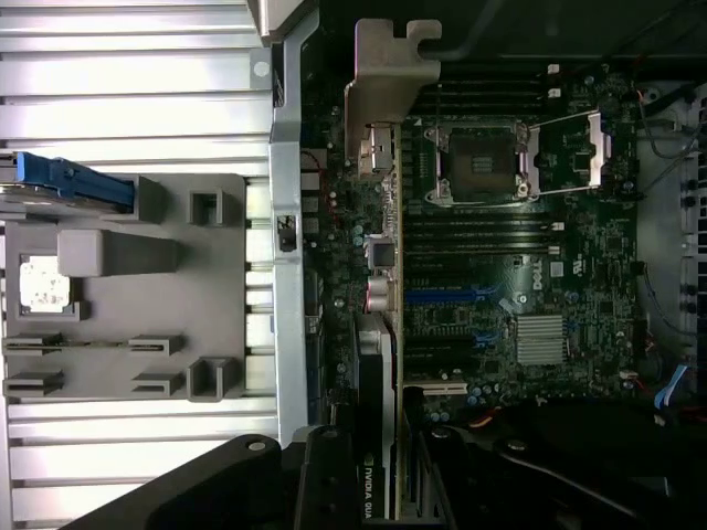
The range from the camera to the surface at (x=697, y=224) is 0.404 m.
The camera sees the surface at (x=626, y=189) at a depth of 0.393 m.
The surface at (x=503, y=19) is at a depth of 0.323 m.
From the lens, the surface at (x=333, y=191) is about 0.385 m away.
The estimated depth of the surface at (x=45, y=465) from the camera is 0.413 m.
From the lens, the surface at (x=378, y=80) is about 0.122 m away.
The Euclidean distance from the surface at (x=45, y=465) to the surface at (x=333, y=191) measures 0.380 m.
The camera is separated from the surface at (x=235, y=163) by 0.404 m.
